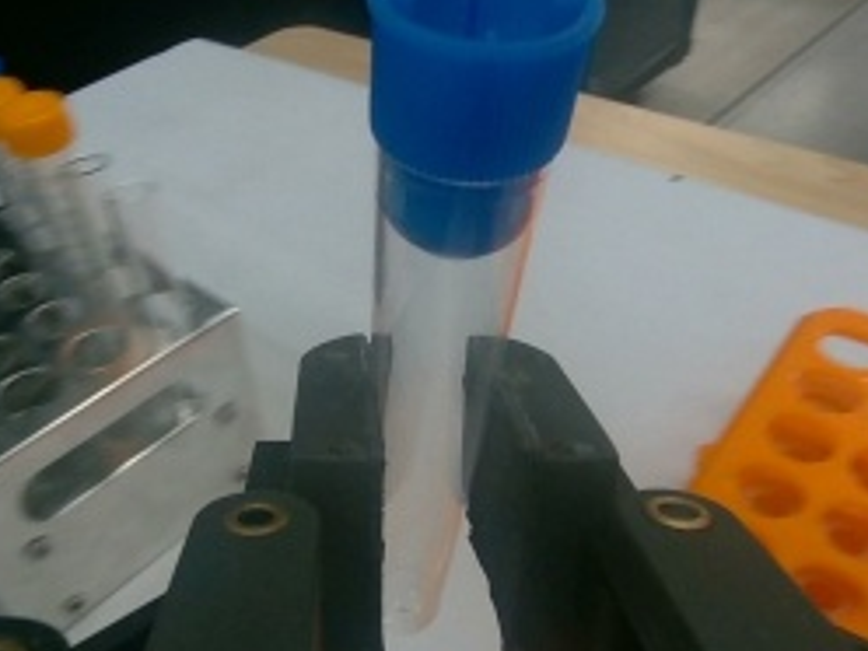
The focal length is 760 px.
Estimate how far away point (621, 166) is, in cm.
41.1
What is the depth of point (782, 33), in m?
2.172
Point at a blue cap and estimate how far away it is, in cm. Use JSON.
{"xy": [477, 50], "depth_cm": 4.9}
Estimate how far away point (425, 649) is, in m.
0.229
